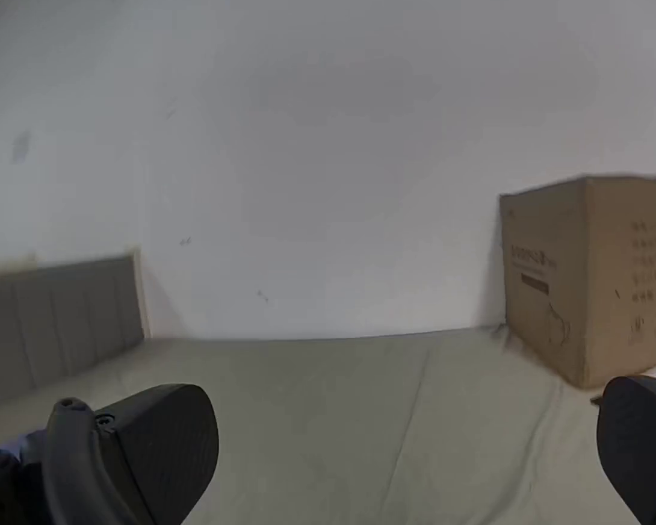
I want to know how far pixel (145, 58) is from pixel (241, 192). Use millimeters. It comes to 900 millimeters.
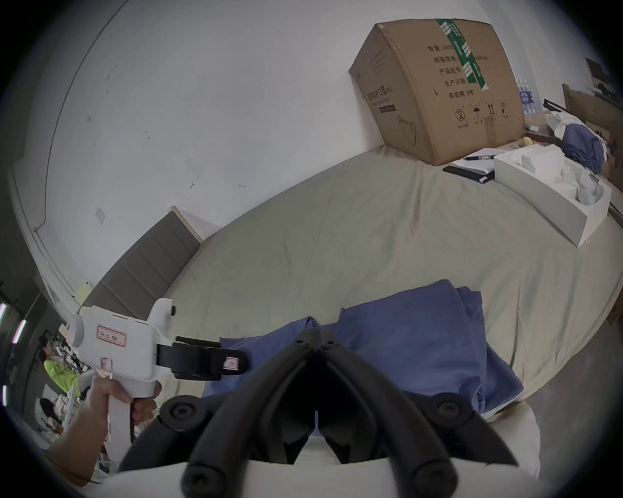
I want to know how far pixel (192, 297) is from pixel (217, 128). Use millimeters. It comes to 1002 millimeters.
